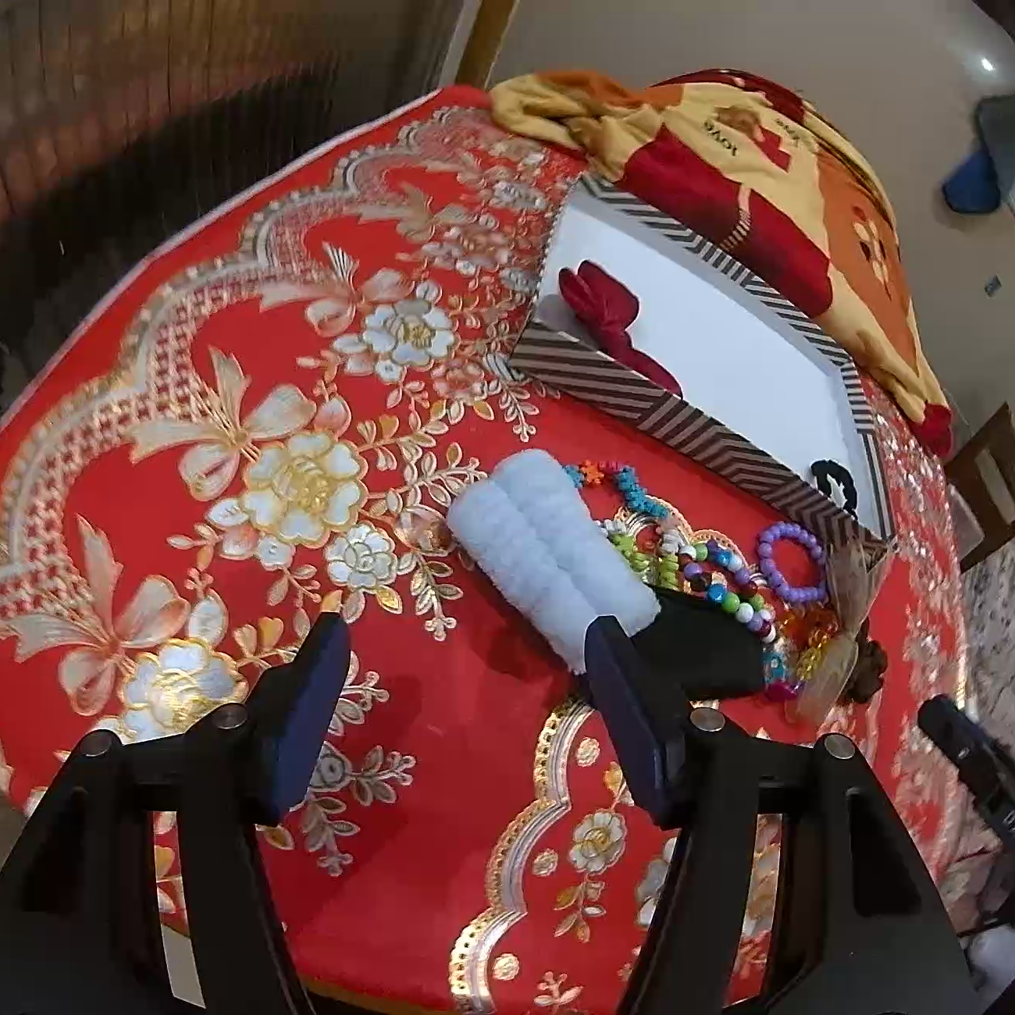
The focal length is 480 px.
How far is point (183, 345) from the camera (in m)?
0.201
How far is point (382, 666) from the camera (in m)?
0.174
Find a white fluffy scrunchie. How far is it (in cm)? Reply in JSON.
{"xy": [530, 530], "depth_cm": 16.8}
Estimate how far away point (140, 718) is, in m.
0.138
